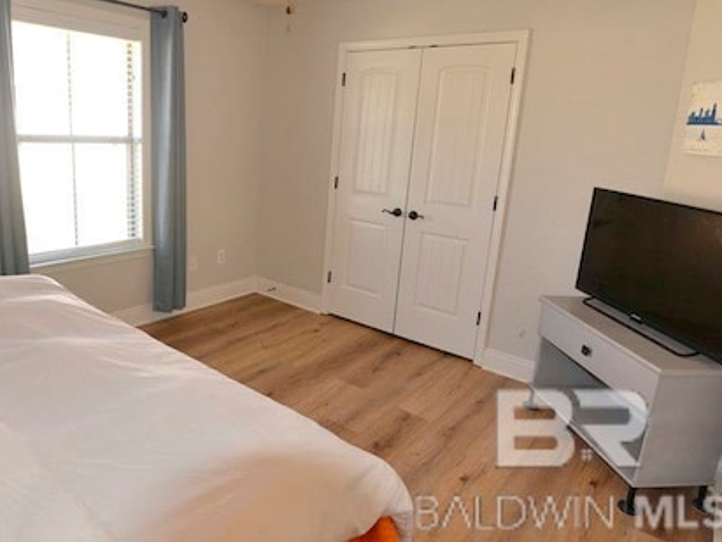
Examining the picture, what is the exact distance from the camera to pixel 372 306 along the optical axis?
4034mm

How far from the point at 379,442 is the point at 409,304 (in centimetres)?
140

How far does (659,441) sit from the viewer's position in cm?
229

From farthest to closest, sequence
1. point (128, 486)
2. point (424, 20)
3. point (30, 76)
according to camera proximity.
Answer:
point (424, 20)
point (30, 76)
point (128, 486)

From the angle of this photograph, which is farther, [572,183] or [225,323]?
[225,323]

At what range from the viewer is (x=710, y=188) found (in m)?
2.64

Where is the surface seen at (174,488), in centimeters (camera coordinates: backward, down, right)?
(-111, 48, -42)

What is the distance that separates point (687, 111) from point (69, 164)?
11.5 feet

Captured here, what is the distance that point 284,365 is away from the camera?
3311 millimetres

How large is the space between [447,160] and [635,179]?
3.51 ft

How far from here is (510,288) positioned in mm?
3473

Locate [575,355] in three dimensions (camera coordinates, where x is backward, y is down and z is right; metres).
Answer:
(-2.68, 0.40, 1.02)

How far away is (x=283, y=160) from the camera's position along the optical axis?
14.0 feet

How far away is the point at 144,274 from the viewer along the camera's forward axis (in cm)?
364

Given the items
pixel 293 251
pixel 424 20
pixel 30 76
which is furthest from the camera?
pixel 293 251

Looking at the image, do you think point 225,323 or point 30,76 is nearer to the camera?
point 30,76

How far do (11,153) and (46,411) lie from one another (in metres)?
1.97

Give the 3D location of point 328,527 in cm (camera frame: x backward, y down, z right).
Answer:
(-126, 61, -9)

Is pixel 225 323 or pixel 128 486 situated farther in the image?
pixel 225 323

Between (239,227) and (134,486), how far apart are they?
11.3 ft

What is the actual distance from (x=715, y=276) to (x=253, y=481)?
2006mm

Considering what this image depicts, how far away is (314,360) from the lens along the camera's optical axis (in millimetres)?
3427

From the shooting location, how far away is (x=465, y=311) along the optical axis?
364 cm
